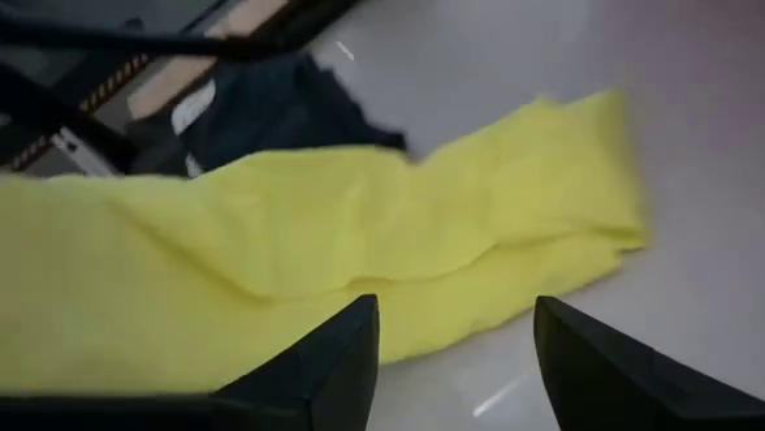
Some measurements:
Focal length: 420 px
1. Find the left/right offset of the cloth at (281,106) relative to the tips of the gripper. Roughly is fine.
Left by 14 cm.
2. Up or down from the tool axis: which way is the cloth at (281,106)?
Up.
